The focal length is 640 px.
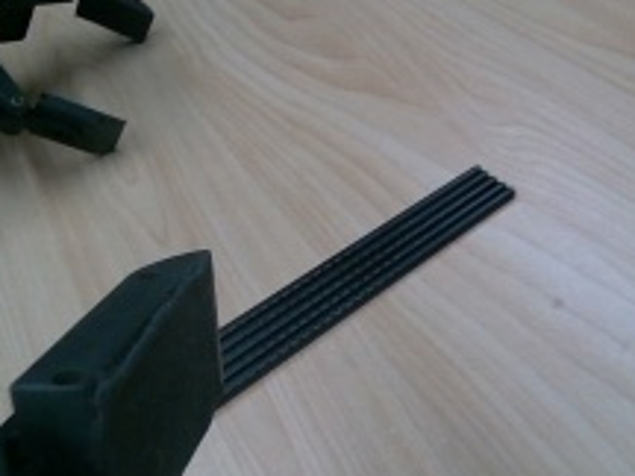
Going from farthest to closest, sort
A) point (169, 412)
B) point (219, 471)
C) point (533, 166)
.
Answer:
point (533, 166) → point (219, 471) → point (169, 412)

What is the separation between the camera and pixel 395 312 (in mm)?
240

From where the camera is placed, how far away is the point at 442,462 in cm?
20.3

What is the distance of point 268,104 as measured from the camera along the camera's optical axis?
0.333 meters

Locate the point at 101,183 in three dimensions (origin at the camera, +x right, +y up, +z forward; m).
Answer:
(-0.105, 0.027, 0.332)

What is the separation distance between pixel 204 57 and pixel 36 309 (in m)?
0.166

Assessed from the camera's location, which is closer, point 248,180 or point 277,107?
point 248,180

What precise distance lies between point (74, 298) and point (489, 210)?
18.1 cm

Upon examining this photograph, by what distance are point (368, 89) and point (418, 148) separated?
5.2 cm

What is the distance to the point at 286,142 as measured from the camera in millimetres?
312

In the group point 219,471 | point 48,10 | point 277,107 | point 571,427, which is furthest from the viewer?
point 48,10

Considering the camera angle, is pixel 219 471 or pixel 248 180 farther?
pixel 248 180

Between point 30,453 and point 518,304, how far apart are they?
0.618 ft

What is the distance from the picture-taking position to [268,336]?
0.809 ft

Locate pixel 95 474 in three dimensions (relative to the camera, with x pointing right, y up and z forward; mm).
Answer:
(-22, -24, 68)

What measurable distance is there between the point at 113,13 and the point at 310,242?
20.9 centimetres

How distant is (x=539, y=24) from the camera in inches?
12.35

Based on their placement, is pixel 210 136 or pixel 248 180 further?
pixel 210 136

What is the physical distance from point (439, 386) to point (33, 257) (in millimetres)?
201

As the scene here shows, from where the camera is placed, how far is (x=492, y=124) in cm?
28.2

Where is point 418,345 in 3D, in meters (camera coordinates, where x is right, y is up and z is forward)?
(0.037, -0.039, 0.229)

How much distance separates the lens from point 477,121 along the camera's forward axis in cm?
28.6

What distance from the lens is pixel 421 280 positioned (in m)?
0.245
